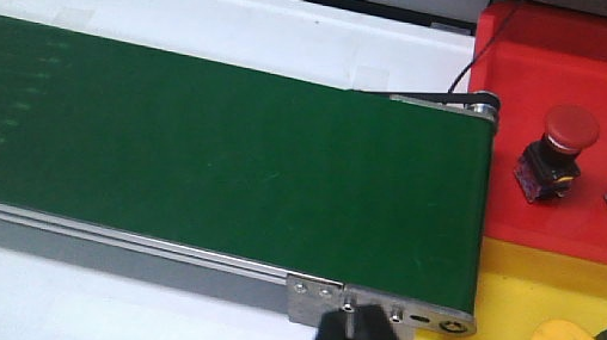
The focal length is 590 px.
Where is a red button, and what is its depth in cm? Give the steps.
Position in the image: (570, 124)
Endpoints: (545, 128), (599, 128)
Size in the image = 599 - 545 = 54 px
True size ≈ 3.7 cm
Distance from the camera = focal length * true size / size in the image = 590 * 3.7 / 54 = 40.4 cm
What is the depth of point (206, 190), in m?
0.372
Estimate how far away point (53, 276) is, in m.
0.409
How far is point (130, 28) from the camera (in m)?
0.541
